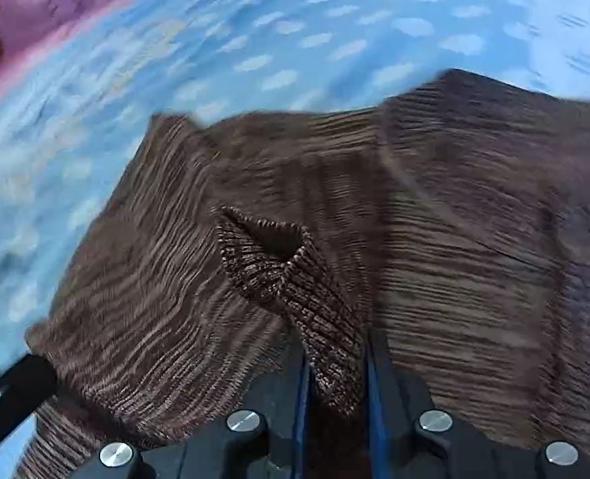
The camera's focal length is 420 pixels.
[request] closer to camera: the spot at pixel (564, 1) or the spot at pixel (331, 127)?
[reply] the spot at pixel (331, 127)
[request] Length of the straight line joining the spot at pixel (205, 102) and the spot at pixel (564, 1)?
[reply] about 0.298 metres
[request] Tell me how far into the scene the spot at pixel (205, 102) sits, measured from the camera.
[reply] about 0.274 metres
[request] Is the spot at pixel (381, 65) less than 0.1 metres from the camera? Yes or no?
[reply] no
[request] Compute the depth difference, the spot at pixel (208, 71) minus the spot at pixel (39, 336).
[reply] about 0.162 metres
[request] Please determine how far apart the spot at pixel (331, 127) and the spot at pixel (381, 65) are.
[reply] about 0.080 metres
